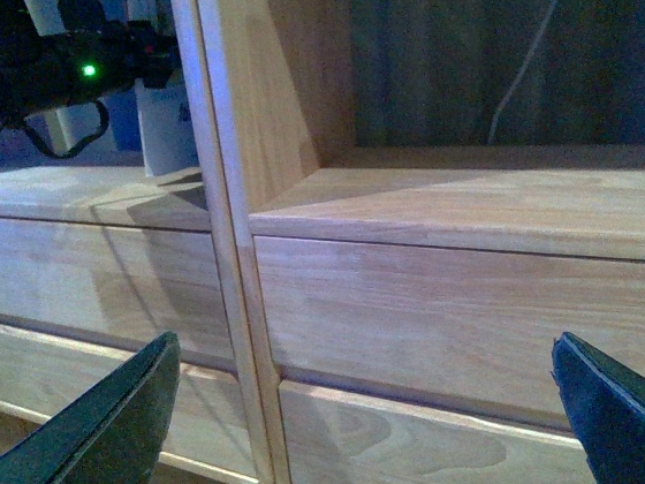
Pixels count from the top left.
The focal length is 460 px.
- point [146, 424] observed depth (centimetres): 8
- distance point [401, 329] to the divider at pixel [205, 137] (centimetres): 22
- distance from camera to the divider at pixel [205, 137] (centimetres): 36
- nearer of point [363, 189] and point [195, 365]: point [363, 189]
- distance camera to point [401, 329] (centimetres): 37
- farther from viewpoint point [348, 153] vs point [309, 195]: point [348, 153]
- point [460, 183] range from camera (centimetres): 42
